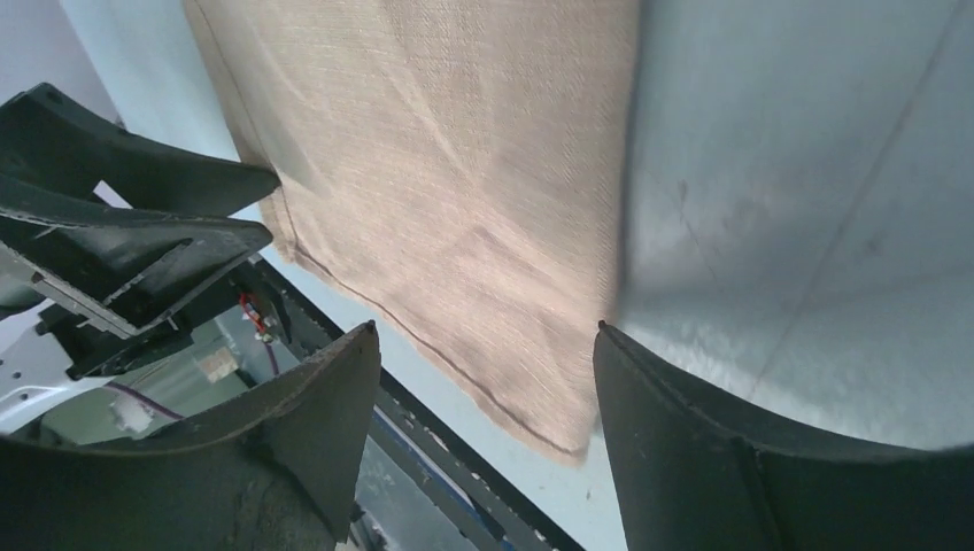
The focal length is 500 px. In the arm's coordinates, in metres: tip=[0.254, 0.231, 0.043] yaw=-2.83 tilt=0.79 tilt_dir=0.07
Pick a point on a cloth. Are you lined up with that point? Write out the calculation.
Cloth: pixel (427, 111)
Where the gripper would land, going straight down: (544, 287)
Offset right in the picture ≈ -0.053 m
Offset up in the picture ≈ 0.043 m
Picture right, in the arm's axes = (cos(yaw), sin(yaw)) = (cos(-2.83), sin(-2.83)) = (-0.952, -0.307)
Picture up, in the arm's axes = (-sin(yaw), cos(yaw)) = (0.307, -0.952)
Move = offset right * picture right + offset up * picture up = -0.053 * (-0.952, -0.307) + 0.043 * (0.307, -0.952) = (0.064, -0.025) m
New position = tip + move = (0.254, 0.231) + (0.064, -0.025) = (0.318, 0.206) m
Distance to move = sqrt(0.064^2 + (-0.025)^2) = 0.069 m
Lined up (within 0.02 m)? 0.069 >= 0.02, so no
